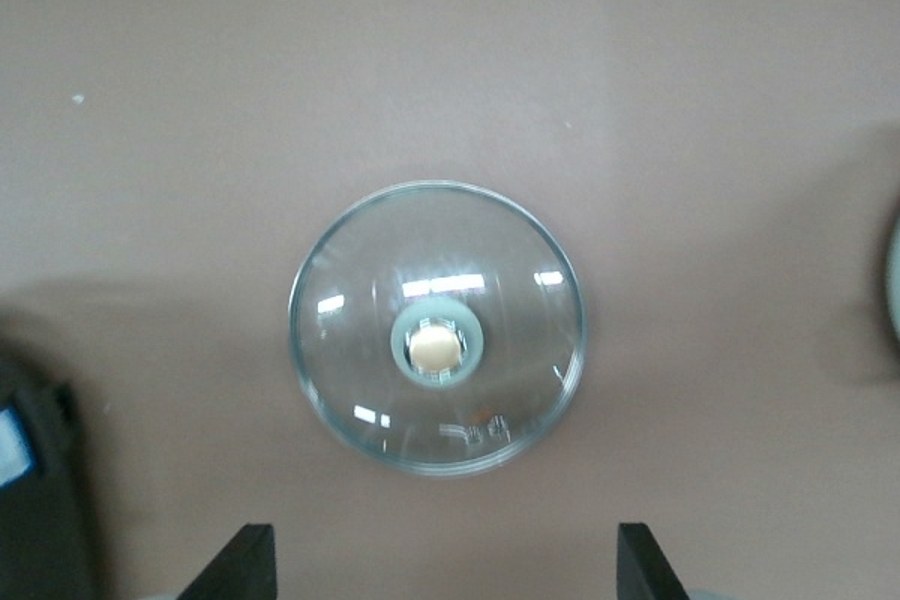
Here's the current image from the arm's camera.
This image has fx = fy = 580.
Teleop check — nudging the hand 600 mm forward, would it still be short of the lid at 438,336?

no

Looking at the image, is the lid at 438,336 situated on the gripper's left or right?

left

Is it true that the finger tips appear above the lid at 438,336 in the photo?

no

